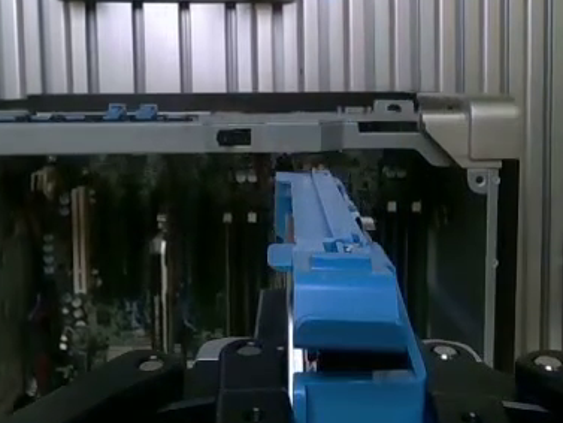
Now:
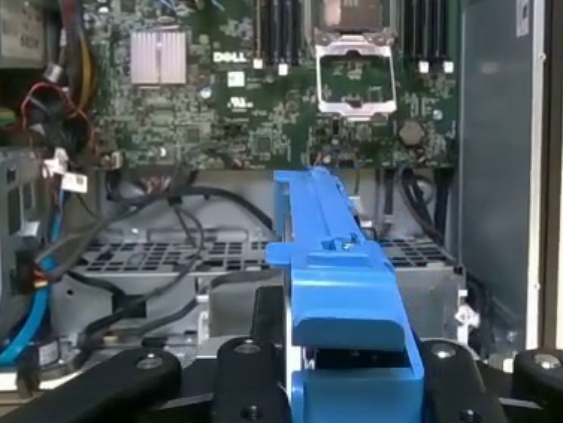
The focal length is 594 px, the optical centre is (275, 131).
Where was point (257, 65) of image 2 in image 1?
hidden
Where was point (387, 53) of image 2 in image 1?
hidden
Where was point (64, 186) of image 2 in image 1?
out of view
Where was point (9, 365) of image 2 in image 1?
out of view
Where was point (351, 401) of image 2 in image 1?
moved
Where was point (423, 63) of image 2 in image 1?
hidden
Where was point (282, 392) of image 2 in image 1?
on the gripper
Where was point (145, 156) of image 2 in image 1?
out of view
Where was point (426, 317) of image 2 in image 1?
out of view
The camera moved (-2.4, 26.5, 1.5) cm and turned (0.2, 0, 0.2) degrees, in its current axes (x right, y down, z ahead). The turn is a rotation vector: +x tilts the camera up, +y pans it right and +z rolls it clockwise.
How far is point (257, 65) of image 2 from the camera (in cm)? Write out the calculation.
Same point in image 1: hidden, so can't triangulate
Depth by eye ≈ 47.4 cm
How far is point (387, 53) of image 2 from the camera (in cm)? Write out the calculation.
Same point in image 1: hidden, so can't triangulate
Depth by eye ≈ 48.9 cm
